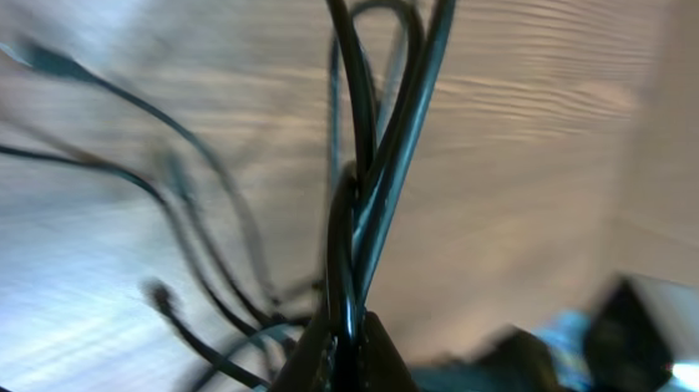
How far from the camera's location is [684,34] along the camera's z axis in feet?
2.027

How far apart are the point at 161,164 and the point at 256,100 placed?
0.245 ft

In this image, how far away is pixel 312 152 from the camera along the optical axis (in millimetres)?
318

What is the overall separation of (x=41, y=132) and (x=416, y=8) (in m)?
0.278

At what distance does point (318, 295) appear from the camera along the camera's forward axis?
1.222ft

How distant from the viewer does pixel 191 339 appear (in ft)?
1.012

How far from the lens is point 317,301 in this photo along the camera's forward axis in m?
0.375

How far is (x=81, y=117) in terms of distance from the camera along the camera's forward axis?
221 millimetres

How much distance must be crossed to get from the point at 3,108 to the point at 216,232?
13.8cm

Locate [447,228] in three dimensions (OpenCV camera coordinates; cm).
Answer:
(11.1, 3.6, 45.8)

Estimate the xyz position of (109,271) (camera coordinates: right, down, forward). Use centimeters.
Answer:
(-15.2, 4.8, 25.7)

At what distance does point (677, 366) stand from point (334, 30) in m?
0.267

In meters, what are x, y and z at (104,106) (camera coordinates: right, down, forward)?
(-0.138, -0.050, 0.226)

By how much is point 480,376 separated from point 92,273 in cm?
23.0

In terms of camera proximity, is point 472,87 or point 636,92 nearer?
point 472,87

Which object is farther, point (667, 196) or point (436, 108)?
point (667, 196)

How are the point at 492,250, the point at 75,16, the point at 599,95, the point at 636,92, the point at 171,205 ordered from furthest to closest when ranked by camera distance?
the point at 636,92, the point at 599,95, the point at 492,250, the point at 171,205, the point at 75,16

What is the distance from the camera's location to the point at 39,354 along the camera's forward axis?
0.248 meters

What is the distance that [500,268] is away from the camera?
1.848 ft

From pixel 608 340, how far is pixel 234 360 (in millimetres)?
285

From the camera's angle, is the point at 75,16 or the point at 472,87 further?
the point at 472,87

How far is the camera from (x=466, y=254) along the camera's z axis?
499 millimetres

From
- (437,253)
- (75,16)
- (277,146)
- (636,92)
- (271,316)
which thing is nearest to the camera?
(75,16)
